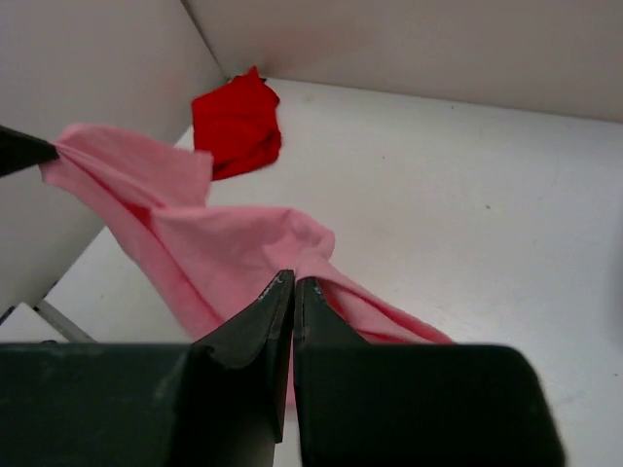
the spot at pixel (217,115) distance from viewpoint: 34.4 in
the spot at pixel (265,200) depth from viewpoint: 29.0 in
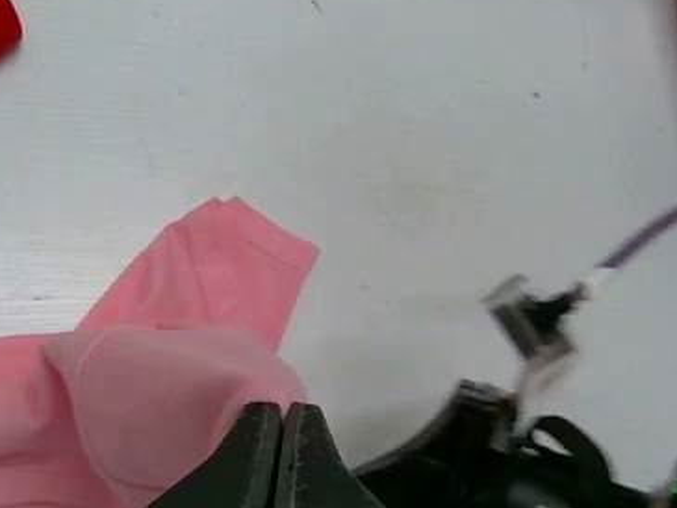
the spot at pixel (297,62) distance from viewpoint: 21.4 in
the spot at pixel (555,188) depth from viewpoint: 24.2 in
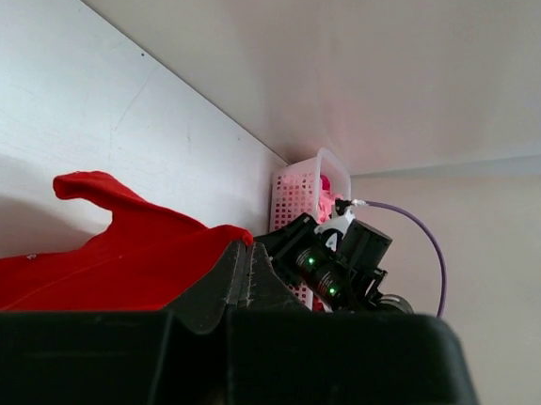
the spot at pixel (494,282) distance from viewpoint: 28.6 in
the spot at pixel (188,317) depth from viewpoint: 2.9 in
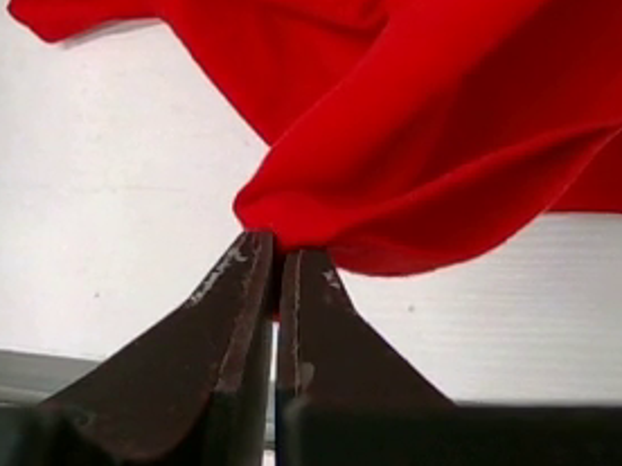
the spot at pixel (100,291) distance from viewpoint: 18.1 in
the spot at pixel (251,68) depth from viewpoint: 14.4 in
